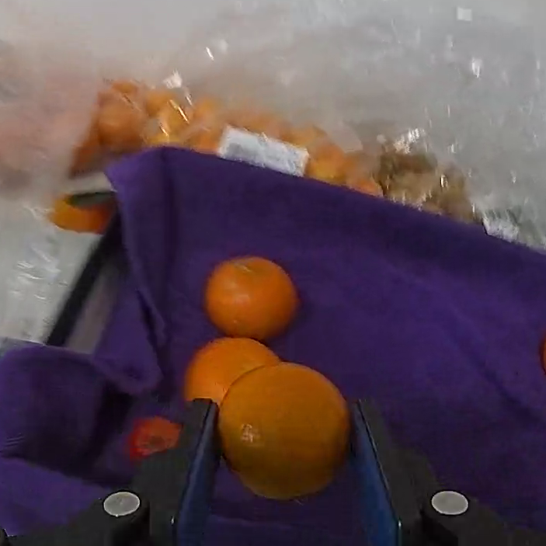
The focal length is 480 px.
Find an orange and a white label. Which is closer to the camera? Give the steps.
Orange: pixel (280, 416), depth ≈ 10.2 cm
White label: pixel (245, 146), depth ≈ 29.6 cm
Compare the depths: 10.2 < 29.6
Closer to the camera: orange
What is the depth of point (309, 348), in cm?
22.8
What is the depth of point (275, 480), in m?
0.102
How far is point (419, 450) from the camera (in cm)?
20.1
